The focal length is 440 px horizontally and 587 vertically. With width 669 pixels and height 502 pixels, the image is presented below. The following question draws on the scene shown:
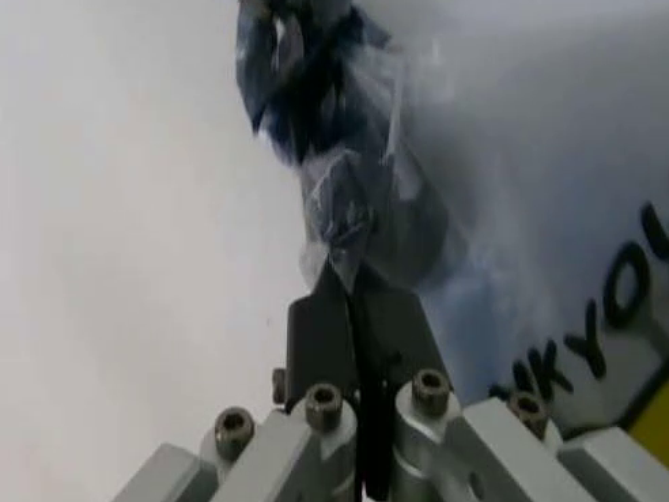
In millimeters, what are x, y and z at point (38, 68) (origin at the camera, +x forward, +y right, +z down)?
(278, -196, -91)

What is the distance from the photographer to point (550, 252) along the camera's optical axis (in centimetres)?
18.8

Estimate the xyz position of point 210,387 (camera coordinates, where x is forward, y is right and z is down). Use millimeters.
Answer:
(322, -94, 77)

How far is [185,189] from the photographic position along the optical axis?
0.267 m

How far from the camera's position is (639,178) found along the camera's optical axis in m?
0.172

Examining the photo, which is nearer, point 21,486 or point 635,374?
point 635,374

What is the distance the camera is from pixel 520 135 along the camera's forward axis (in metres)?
0.184

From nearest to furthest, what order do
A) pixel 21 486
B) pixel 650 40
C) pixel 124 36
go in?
pixel 650 40 → pixel 124 36 → pixel 21 486

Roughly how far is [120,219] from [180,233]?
5.2 cm

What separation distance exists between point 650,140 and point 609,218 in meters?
0.024

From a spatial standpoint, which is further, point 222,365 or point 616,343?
point 222,365

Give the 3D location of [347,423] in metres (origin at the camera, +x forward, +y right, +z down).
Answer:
(0.088, 0.002, 0.026)

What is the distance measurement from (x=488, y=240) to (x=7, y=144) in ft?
1.117

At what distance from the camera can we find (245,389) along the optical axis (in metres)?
0.308

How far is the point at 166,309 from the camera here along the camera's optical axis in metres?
0.311

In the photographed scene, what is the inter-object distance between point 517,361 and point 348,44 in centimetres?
12.2

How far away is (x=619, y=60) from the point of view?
0.557 ft

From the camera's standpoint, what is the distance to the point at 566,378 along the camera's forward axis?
0.640ft

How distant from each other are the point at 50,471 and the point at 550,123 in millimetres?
562

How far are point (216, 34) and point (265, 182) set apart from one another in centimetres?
6.2

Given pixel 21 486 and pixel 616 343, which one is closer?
pixel 616 343

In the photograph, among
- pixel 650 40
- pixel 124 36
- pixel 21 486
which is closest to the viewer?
pixel 650 40

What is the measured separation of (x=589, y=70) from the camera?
0.174 meters
